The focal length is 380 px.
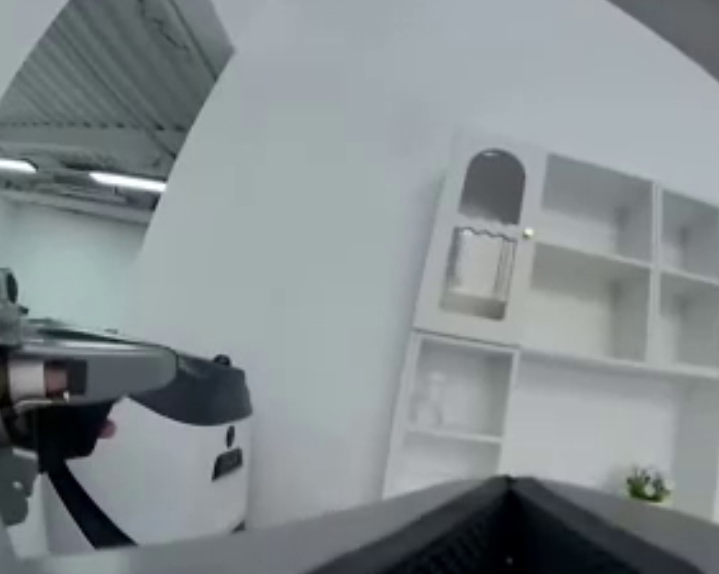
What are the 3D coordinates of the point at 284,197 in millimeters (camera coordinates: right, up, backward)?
(-283, 322, -1478)

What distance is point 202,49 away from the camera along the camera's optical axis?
5.947ft

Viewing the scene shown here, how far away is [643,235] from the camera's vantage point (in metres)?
1.00

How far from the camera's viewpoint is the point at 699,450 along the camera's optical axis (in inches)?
33.31

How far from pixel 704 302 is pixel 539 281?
606mm

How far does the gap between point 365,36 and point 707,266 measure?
1.73 metres

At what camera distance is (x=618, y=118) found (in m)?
1.33

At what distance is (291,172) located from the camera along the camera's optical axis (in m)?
1.50

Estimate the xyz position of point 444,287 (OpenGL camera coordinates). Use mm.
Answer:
(222, 0, -1016)

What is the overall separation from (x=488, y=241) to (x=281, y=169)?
0.87m

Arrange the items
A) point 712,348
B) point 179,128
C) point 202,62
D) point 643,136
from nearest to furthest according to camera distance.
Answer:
1. point 712,348
2. point 643,136
3. point 202,62
4. point 179,128

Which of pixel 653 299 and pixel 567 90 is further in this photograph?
pixel 567 90

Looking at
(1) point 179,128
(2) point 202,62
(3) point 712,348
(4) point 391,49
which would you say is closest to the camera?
(3) point 712,348

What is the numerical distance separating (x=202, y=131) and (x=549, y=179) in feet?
4.62

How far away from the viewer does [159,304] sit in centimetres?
147.9

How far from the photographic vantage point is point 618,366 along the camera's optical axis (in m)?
0.92

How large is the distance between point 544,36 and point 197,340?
1950 millimetres

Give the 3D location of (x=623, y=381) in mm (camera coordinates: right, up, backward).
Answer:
(877, -341, -1082)

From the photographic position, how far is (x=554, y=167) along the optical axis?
1117 millimetres

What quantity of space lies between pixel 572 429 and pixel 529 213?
2.420 feet

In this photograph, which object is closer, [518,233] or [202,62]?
[518,233]

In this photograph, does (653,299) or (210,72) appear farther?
(210,72)

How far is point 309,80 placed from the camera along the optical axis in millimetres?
1606
